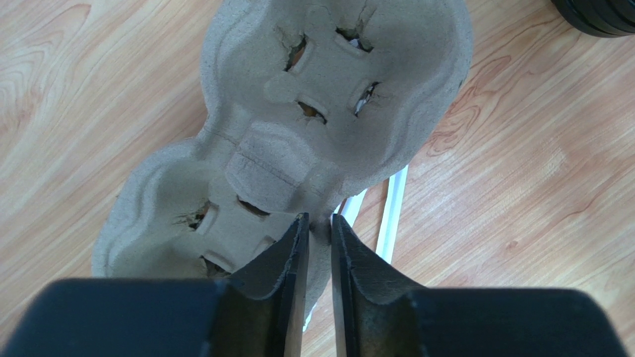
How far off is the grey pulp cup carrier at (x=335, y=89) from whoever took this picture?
Roughly 177 millimetres.
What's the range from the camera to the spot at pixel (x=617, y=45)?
Roughly 216 millimetres.
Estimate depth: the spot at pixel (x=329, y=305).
Roughly 235 millimetres.
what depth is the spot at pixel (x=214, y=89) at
Roughly 132 millimetres.
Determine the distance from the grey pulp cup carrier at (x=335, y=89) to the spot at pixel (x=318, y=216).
Roughly 75 millimetres.
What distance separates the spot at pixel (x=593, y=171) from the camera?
Roughly 234 millimetres.
